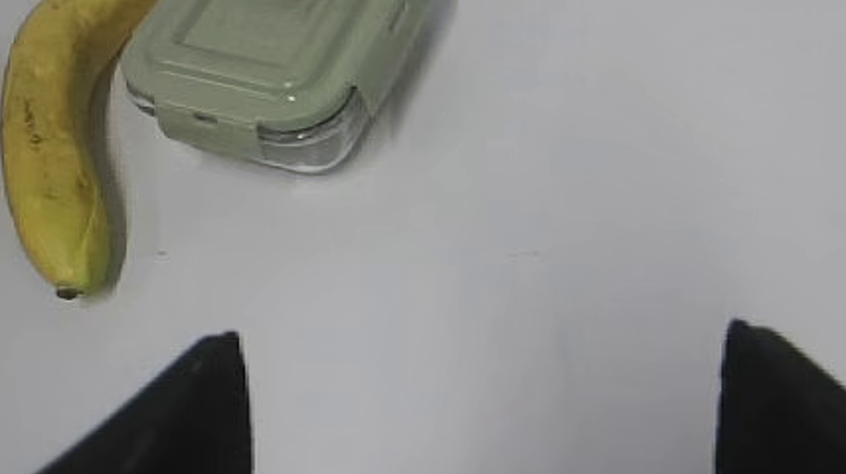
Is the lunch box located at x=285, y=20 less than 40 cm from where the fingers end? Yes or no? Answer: Yes
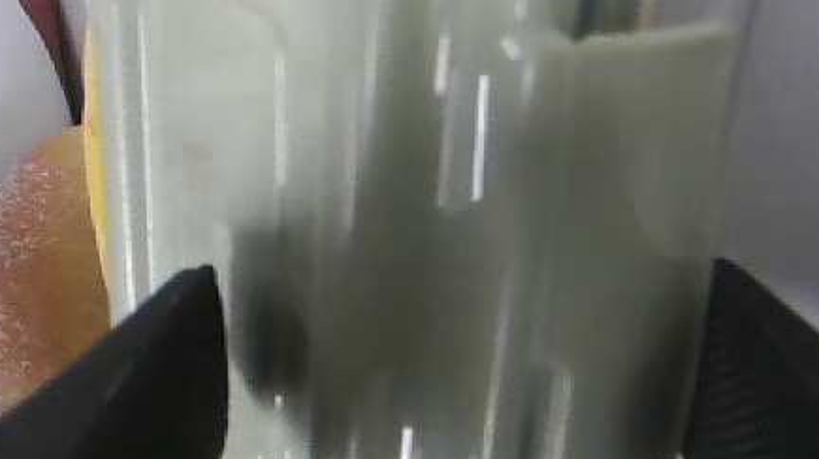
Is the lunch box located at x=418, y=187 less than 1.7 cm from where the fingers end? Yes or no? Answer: No
